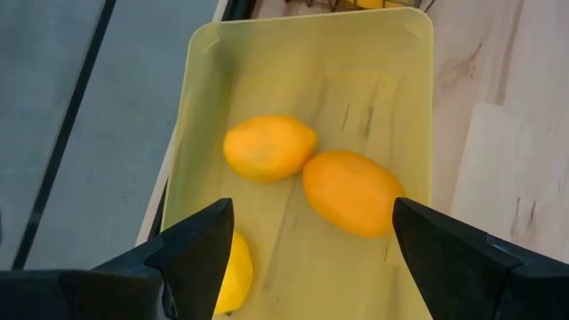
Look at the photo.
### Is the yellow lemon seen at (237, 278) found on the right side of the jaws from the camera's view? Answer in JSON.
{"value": false}

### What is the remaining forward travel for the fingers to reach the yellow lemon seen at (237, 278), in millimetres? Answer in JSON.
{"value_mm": 87}

